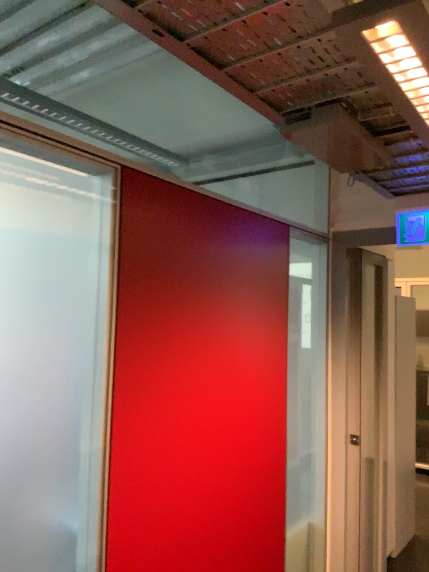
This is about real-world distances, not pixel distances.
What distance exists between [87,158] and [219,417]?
1.02 m

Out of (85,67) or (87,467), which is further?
(85,67)

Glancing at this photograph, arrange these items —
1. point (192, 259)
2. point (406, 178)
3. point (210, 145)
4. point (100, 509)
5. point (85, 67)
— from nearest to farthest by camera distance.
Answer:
1. point (100, 509)
2. point (192, 259)
3. point (406, 178)
4. point (85, 67)
5. point (210, 145)

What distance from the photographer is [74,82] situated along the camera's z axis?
137 inches

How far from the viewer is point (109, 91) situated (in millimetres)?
3617

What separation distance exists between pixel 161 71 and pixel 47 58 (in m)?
0.73

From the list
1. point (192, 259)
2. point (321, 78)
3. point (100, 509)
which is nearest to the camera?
point (321, 78)

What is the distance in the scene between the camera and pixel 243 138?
3.48 meters

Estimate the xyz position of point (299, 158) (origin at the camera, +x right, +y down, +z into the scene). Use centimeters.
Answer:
(51, -72, 286)

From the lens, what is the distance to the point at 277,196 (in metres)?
2.71

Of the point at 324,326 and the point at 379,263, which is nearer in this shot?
the point at 324,326

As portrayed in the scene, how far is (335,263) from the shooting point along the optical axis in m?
2.66

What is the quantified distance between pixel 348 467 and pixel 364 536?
0.58 metres

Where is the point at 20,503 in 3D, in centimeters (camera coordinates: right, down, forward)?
(-50, 57, 123)

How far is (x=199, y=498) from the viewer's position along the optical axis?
5.44 ft

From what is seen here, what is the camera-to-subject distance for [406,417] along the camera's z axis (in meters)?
3.57

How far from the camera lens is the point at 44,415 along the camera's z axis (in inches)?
50.7

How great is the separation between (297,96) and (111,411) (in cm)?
102

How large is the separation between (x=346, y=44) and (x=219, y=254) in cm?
92

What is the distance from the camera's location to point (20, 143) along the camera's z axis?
120 centimetres

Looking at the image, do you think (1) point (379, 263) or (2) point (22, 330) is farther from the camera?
(1) point (379, 263)

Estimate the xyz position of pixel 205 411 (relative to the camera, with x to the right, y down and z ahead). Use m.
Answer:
(-0.03, 0.47, 1.70)

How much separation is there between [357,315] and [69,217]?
183 centimetres
